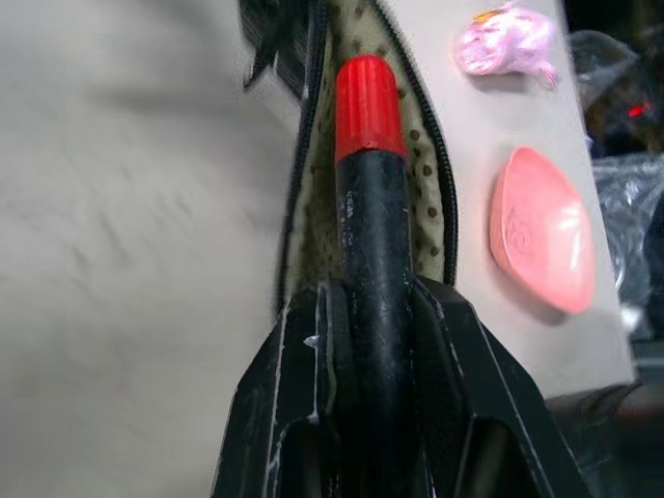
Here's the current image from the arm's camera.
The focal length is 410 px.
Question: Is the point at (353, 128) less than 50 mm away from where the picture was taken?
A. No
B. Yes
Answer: A

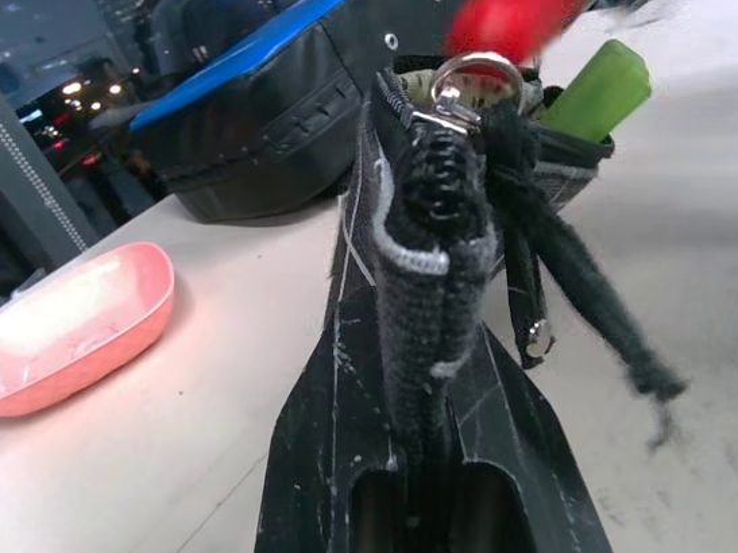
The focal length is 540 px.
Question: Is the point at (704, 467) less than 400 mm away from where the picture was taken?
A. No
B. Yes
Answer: B

